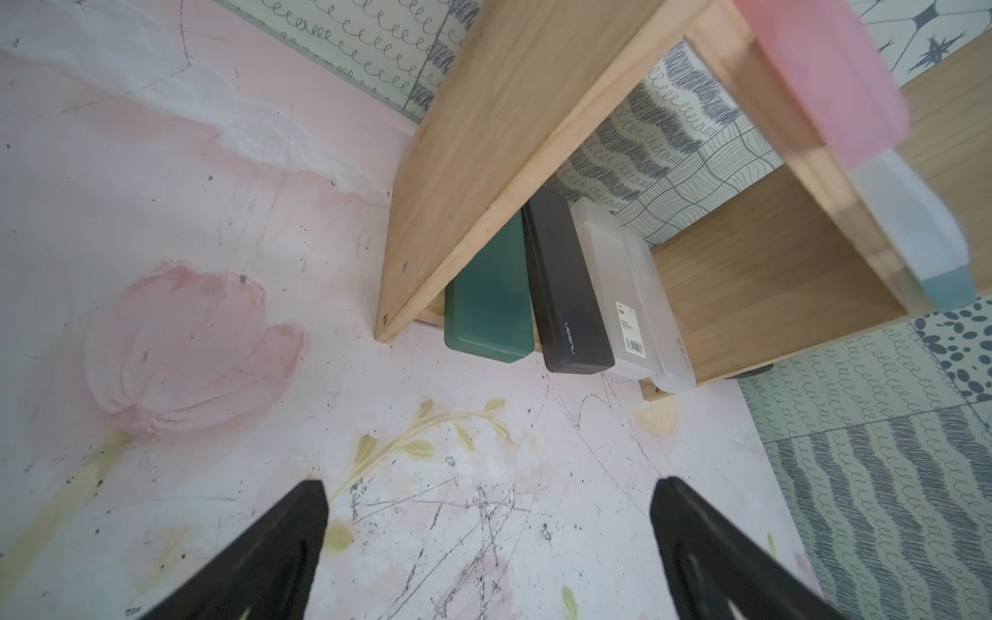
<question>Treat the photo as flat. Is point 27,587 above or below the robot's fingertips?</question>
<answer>Point 27,587 appears below the robot's fingertips in the photo.</answer>
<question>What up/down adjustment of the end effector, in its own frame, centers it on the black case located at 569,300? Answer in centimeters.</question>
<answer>The up/down move of the end effector in its own frame that lines it up with the black case located at 569,300 is 5.9 cm down.</answer>
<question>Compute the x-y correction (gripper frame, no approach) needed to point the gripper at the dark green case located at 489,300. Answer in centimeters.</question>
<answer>It's 0.1 cm to the left and 3.2 cm down.</answer>
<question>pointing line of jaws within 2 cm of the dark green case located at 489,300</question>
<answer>no</answer>
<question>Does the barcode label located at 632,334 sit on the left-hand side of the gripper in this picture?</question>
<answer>no</answer>
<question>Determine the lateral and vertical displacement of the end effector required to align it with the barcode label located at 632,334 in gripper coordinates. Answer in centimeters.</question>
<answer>The alignment correction needed for the barcode label located at 632,334 in the gripper's frame is 15.1 cm to the right and 10.7 cm down.</answer>
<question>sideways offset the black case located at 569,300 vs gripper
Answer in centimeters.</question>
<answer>Around 7.4 cm to the right.</answer>
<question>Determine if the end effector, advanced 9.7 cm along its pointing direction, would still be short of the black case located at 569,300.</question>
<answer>yes</answer>
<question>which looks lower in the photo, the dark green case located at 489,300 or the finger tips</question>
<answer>In the photo, the finger tips appear lower than the dark green case located at 489,300.</answer>
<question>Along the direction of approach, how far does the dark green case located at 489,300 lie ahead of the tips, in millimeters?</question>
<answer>Roughly 176 mm.</answer>
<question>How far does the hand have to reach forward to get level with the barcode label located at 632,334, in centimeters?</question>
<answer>Something like 25.1 cm.</answer>
